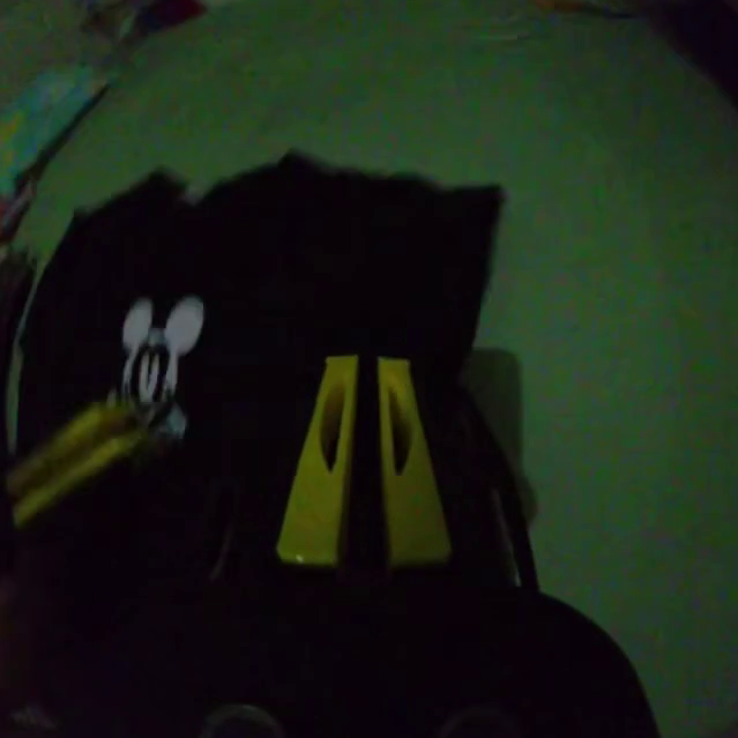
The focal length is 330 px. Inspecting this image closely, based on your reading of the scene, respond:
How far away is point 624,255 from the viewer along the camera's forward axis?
0.961ft

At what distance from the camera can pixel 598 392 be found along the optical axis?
0.874ft

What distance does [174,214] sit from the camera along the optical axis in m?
0.437

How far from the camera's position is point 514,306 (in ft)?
0.986

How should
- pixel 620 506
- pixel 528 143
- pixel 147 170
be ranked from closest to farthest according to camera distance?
pixel 620 506, pixel 528 143, pixel 147 170

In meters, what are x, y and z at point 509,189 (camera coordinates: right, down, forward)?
(0.171, -0.220, 0.342)

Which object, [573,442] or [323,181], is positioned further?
[323,181]

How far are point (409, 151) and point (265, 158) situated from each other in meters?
0.224

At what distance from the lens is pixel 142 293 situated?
0.414m

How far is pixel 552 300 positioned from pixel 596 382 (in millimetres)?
93

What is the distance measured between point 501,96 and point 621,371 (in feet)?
1.553

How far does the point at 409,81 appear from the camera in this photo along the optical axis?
17.37 inches

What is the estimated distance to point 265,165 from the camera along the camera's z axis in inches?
16.60

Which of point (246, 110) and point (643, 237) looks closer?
point (643, 237)

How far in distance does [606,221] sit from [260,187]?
45.2 cm

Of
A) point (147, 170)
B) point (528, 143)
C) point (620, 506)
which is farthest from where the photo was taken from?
point (147, 170)

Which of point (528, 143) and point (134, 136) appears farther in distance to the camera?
point (134, 136)

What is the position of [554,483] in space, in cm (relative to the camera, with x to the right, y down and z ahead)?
(16.9, 10.3, 25.5)

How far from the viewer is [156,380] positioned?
1.215 ft

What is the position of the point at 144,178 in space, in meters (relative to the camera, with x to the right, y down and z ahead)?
(-0.455, -0.386, 0.504)

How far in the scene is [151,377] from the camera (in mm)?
374

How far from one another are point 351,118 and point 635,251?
17.66 inches

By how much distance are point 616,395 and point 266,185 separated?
489 millimetres
